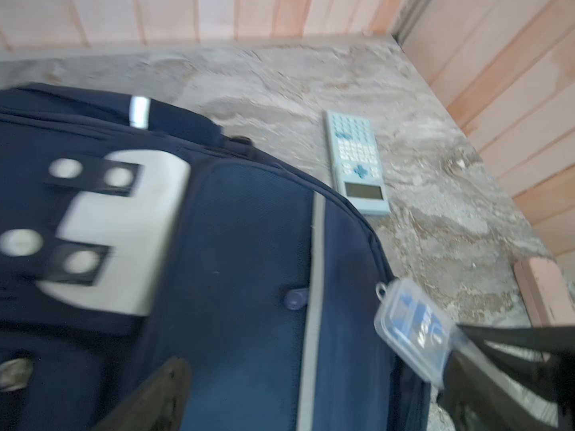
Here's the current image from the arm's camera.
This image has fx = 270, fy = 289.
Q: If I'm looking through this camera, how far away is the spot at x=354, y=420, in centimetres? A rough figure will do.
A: The depth is 19 centimetres.
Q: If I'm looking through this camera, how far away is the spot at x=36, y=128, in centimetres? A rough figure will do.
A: The depth is 22 centimetres.
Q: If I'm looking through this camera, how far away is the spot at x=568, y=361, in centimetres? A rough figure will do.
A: The depth is 14 centimetres.
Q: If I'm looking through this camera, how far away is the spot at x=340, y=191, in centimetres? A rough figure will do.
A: The depth is 36 centimetres.
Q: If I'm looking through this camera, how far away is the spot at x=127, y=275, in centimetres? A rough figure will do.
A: The depth is 18 centimetres.
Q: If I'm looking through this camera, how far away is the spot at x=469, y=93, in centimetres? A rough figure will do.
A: The depth is 55 centimetres.
